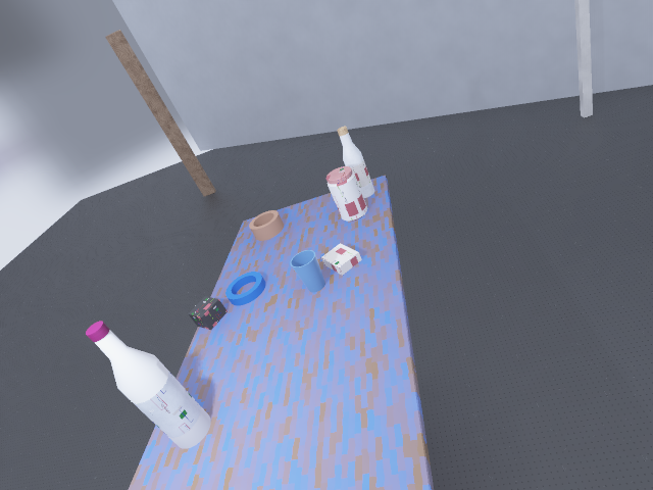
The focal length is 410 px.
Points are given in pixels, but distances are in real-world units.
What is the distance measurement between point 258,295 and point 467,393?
2.716 ft

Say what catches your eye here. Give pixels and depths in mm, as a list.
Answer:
- bottle [153,389]: 705 mm
- box [341,258]: 1050 mm

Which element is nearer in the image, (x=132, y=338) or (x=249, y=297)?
(x=249, y=297)

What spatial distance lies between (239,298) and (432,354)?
2.846 feet

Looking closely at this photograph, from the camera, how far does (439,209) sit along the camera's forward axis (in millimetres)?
2378

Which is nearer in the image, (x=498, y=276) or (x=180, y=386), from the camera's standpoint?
(x=180, y=386)

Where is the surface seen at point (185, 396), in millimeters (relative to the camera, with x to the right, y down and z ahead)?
(-263, 282, 763)

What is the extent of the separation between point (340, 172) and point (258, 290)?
1.346 ft

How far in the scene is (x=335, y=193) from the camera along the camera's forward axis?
1.189m

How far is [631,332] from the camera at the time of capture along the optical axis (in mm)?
1370

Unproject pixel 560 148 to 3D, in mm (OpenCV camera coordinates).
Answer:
(1378, -567, 2414)

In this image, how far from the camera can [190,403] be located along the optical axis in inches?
30.32

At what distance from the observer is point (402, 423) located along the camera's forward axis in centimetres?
66.2

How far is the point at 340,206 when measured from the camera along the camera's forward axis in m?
1.214

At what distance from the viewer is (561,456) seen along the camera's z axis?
1158 millimetres

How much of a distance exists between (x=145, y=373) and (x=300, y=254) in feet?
1.480

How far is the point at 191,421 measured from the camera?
0.766 meters

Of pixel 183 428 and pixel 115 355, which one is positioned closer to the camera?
pixel 115 355
